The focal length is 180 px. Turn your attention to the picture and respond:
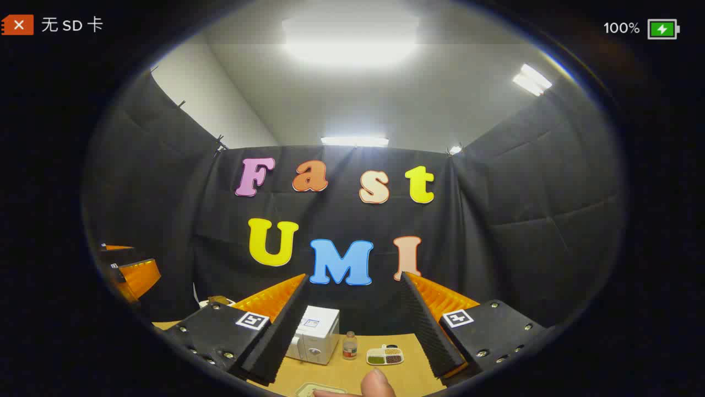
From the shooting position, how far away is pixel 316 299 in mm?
772

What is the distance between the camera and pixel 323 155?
1.12 meters

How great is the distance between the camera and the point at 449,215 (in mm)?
956

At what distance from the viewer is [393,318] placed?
2.386 feet

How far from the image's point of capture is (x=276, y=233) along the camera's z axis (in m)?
0.90

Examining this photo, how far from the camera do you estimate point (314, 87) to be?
1821mm

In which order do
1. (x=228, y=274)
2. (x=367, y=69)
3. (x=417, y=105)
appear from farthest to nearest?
(x=417, y=105)
(x=367, y=69)
(x=228, y=274)

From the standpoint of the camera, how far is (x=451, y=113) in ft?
6.60

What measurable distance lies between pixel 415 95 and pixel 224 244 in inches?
106.17

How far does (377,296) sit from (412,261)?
0.923ft

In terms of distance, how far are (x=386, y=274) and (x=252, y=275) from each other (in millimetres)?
753

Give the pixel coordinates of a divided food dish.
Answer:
(385, 356)

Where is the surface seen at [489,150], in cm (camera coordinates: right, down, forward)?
(81.6, -35.6, 78.3)

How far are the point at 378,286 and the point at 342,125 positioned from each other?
2671mm

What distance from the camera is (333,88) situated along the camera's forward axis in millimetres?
1854

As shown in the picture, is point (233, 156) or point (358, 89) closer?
point (233, 156)

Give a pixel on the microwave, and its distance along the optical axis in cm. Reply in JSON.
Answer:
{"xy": [315, 334], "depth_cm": 41.8}

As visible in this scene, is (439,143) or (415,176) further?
(439,143)

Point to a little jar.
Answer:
[350, 345]

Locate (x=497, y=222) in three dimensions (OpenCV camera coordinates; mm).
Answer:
(721, 113, 665)
